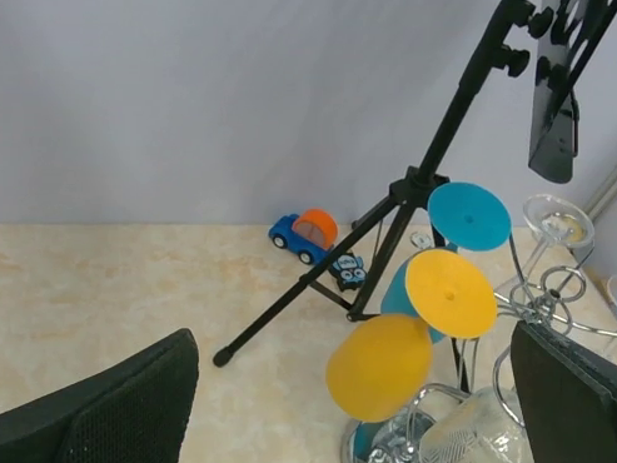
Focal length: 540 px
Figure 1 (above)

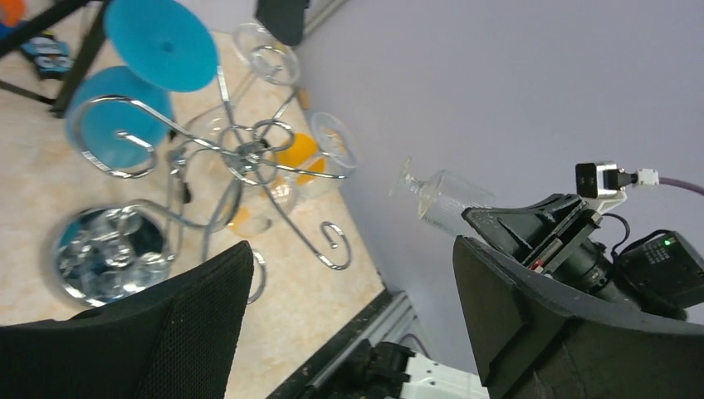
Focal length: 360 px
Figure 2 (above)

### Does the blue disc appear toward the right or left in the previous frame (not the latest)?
right

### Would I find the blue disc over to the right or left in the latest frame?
left

